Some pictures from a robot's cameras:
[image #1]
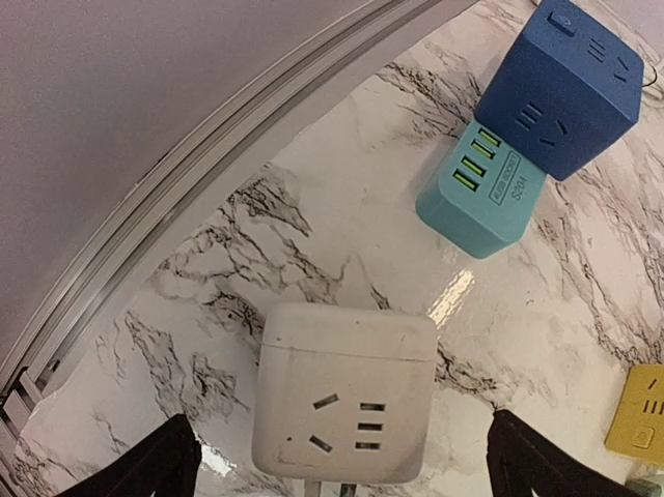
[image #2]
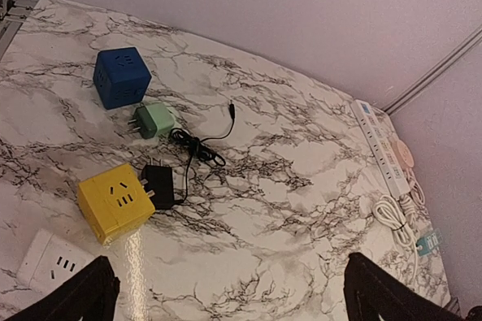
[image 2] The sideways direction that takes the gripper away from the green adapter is right.
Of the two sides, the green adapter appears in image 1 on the right.
